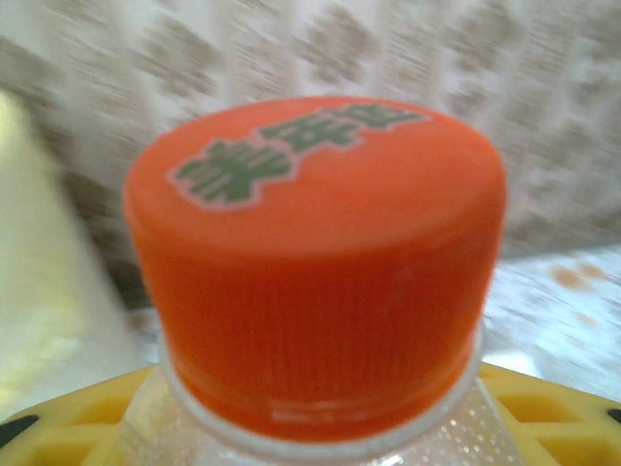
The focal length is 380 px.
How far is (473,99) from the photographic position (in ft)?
1.306

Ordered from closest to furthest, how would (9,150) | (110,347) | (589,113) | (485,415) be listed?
(485,415) < (9,150) < (110,347) < (589,113)

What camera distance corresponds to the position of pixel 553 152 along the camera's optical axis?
46.3 cm

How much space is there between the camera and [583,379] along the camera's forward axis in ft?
1.356

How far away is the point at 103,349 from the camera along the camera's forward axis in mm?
347

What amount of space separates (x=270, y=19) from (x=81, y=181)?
260 millimetres

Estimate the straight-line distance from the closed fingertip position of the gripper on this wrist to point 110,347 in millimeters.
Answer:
341

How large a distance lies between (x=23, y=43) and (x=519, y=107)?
47.7cm

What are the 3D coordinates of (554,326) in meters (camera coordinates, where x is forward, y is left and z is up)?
(0.461, -0.296, -0.114)

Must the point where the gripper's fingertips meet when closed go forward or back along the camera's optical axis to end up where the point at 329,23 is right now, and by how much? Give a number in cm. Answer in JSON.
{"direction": "forward", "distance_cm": 23.6}

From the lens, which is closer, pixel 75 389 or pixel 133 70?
pixel 75 389

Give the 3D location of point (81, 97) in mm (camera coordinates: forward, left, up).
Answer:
(343, 214, 125)

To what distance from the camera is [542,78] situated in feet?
1.287

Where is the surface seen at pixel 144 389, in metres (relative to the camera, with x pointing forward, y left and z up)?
(0.073, 0.033, -0.030)

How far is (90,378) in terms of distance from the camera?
0.325 metres

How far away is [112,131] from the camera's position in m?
0.369

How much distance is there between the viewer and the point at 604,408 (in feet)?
0.210

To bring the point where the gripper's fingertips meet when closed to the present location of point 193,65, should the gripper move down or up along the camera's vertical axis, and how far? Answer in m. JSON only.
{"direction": "up", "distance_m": 0.186}

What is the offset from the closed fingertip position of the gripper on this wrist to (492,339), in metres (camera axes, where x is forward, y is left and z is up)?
(0.358, -0.213, -0.093)

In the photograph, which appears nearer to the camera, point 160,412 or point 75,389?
point 160,412

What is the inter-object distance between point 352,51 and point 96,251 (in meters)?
0.384

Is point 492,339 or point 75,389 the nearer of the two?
point 75,389

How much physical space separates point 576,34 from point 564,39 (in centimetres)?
1.2

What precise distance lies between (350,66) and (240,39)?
0.104m

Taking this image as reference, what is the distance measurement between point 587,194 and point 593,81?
0.181 metres

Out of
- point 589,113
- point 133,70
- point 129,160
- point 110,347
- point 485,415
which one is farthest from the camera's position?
point 589,113

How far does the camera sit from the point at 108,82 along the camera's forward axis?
337mm
